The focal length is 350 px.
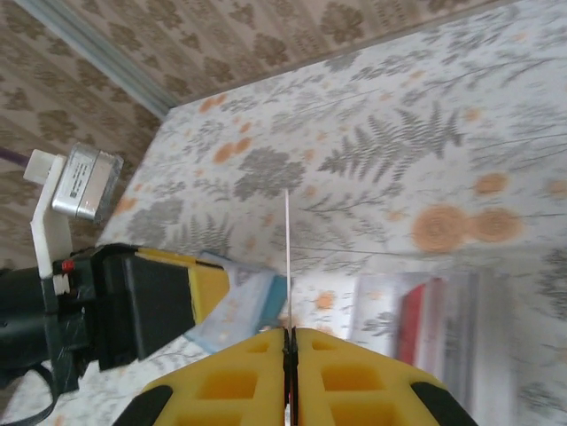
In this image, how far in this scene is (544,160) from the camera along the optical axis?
0.889 ft

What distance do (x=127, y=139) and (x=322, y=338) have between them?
817 mm

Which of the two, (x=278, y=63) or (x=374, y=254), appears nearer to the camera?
(x=374, y=254)

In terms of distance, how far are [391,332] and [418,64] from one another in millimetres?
304

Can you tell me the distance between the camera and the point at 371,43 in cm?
48.3

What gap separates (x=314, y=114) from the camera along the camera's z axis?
0.469m

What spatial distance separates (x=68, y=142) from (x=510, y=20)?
0.754 m

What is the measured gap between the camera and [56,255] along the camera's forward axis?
192mm

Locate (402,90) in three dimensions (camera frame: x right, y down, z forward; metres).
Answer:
(0.134, -0.141, 0.396)

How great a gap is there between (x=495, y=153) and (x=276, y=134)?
0.938 ft

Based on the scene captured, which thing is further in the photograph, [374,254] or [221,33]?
[221,33]

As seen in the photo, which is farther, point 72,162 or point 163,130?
point 163,130

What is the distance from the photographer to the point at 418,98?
376 mm

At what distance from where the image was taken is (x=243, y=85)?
661 millimetres

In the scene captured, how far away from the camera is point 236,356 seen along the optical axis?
0.241 ft

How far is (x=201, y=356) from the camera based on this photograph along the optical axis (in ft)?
1.244

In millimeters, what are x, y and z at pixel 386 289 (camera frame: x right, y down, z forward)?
(86, 66, 295)

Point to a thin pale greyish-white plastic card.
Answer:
[288,257]
